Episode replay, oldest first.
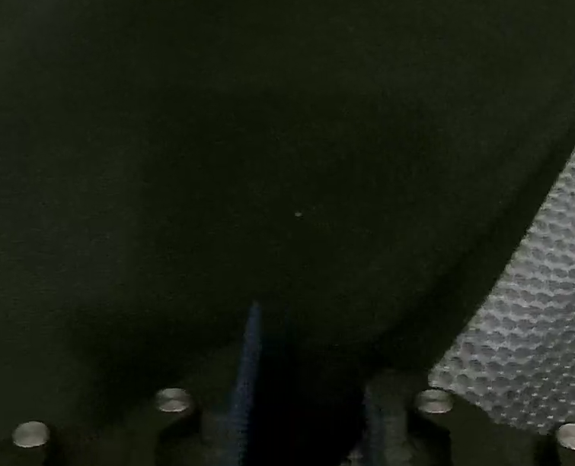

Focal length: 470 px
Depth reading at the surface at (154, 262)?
11.9 centimetres
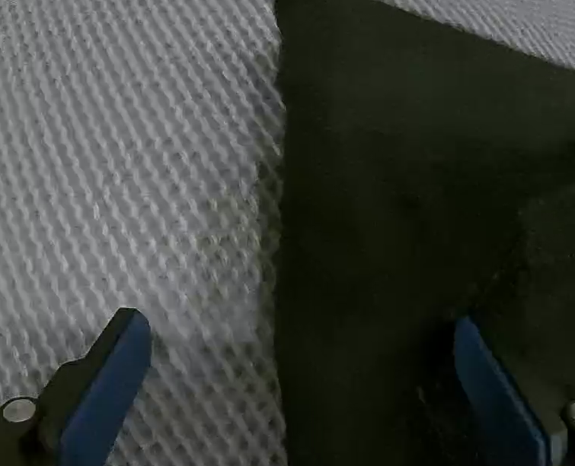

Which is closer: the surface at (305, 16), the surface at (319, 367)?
The surface at (319, 367)
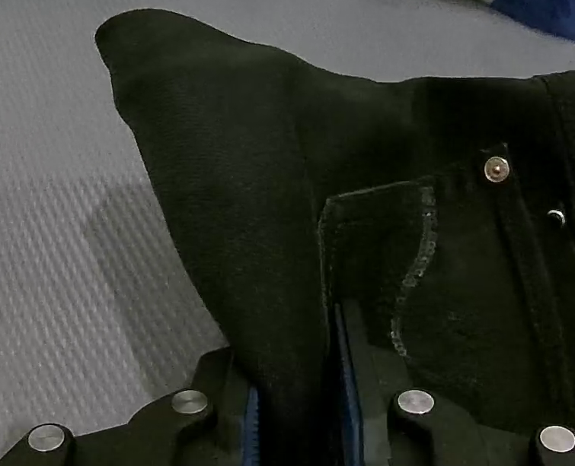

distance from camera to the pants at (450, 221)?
15.4 centimetres
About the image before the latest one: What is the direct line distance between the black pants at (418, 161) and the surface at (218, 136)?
6.4 centimetres
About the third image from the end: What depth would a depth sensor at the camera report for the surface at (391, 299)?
12.3 centimetres
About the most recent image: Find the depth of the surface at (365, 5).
34.6 centimetres
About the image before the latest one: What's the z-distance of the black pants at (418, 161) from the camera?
14.0 centimetres
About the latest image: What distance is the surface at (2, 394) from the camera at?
17.8 centimetres
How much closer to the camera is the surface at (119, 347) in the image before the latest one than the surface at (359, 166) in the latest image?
5.1 centimetres
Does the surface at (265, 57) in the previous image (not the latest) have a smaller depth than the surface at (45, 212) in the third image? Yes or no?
Yes
